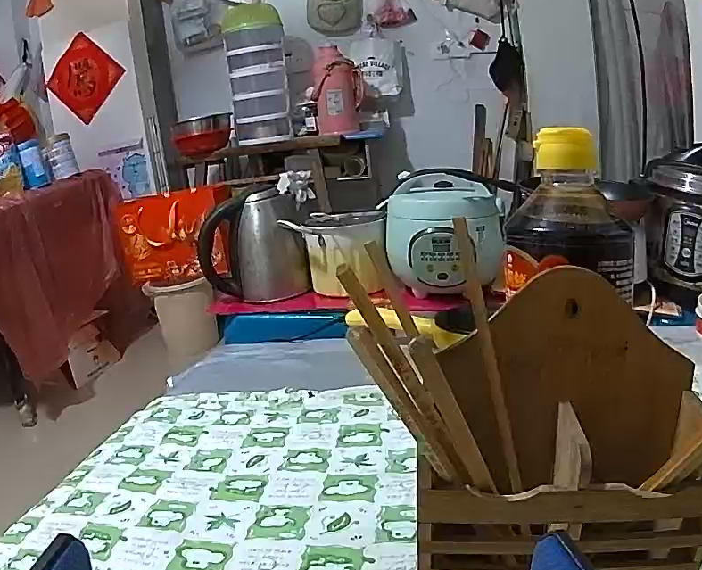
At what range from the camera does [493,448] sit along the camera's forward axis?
26.1 cm

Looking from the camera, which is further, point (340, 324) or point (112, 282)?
point (112, 282)

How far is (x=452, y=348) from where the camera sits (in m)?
0.262

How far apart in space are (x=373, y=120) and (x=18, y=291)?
1.526 meters

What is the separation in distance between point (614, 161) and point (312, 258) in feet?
5.493

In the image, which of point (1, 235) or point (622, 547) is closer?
point (622, 547)

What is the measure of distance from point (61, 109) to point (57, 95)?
0.073m

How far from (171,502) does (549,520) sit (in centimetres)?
32.0

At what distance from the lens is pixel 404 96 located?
238.7cm

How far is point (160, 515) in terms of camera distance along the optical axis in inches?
15.40

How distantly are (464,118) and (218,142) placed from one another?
1072 mm

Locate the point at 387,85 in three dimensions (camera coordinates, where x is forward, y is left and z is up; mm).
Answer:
(2277, -165, 873)

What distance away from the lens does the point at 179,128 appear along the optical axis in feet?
6.774

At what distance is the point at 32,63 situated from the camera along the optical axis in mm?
2461

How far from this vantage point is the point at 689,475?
196mm

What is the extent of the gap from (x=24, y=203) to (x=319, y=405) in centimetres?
141.0

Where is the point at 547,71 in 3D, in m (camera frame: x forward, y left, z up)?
(2.084, -0.817, 0.918)

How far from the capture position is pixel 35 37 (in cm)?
243.0

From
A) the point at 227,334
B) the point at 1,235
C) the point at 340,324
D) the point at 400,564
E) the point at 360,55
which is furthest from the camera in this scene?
the point at 360,55

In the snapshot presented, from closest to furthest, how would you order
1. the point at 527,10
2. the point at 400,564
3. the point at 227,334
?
the point at 400,564, the point at 227,334, the point at 527,10

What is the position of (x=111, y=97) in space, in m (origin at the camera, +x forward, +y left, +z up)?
(2.210, 1.040, 0.883)

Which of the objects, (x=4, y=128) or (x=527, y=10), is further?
(x=527, y=10)

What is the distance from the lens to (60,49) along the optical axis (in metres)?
2.151
